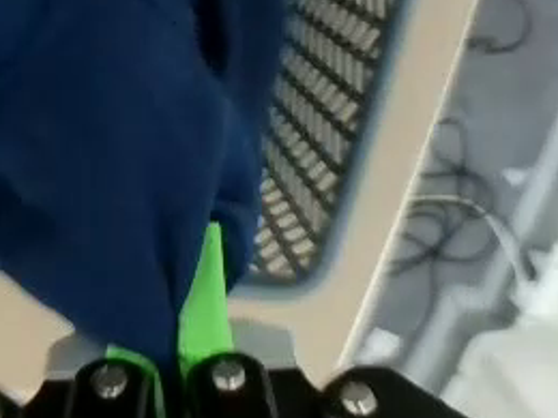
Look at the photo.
Q1. Out of the spot at [322, 318] and the spot at [516, 191], which is closer in? Return JSON.
A1. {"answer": "spot at [322, 318]"}

Q2. I want to know how far the spot at [473, 359] is from the camera. Give it in centimeters. Return JSON.
A2. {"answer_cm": 179}

Q3. Length of the straight line joining the spot at [338, 13] and the spot at [473, 359]? Give it in centimeters. Return JSON.
A3. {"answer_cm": 156}

Q4. The spot at [338, 13] — depth? Give it in centimeters. Return JSON.
A4. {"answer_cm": 37}

Q5. Estimate the distance from the camera to the spot at [438, 258]. Give it in centimeters. Return JSON.
A5. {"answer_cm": 177}

Q6. i need the depth for the spot at [24, 378]
Give it in centimeters. Return JSON.
A6. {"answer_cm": 50}

Q7. From where this photo was taken, how far away is the spot at [533, 286]? Give it in centimeters. Return JSON.
A7. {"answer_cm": 172}

Q8. Please give distance of the spot at [533, 286] from the spot at [516, 191]. Give it in centimeters. Return JSON.
A8. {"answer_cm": 22}

